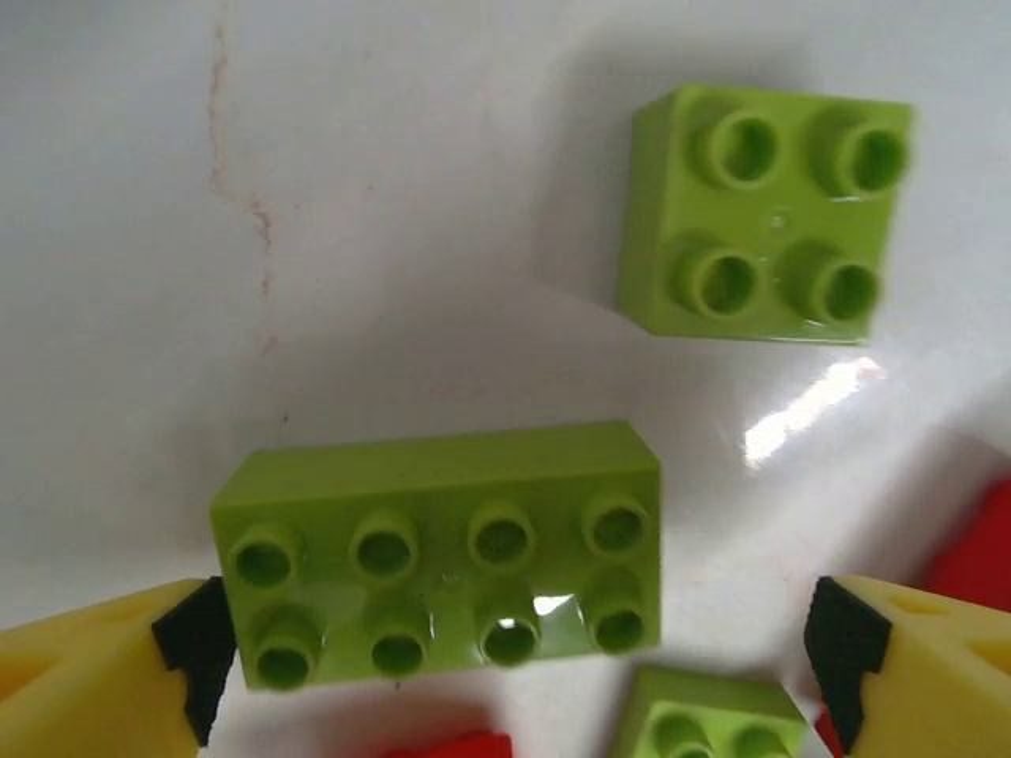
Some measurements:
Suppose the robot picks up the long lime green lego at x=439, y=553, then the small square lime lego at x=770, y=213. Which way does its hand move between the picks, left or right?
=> right
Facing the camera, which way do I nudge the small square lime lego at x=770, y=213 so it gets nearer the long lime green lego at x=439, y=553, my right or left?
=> right
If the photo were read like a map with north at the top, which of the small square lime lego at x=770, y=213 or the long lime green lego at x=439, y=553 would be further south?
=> the long lime green lego
